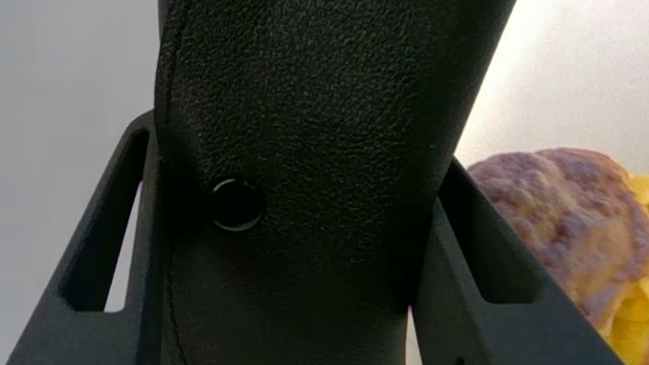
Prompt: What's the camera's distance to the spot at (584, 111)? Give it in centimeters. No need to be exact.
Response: Close to 22cm.

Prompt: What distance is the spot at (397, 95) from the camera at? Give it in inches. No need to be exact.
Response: Around 3in.

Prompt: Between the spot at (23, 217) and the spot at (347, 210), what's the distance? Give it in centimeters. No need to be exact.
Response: 31cm

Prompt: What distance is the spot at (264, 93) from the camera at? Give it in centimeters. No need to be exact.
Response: It's 8cm away.

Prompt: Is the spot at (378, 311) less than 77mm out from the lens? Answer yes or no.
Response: No.

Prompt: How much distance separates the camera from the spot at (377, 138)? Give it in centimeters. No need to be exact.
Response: Somewhere near 8cm.

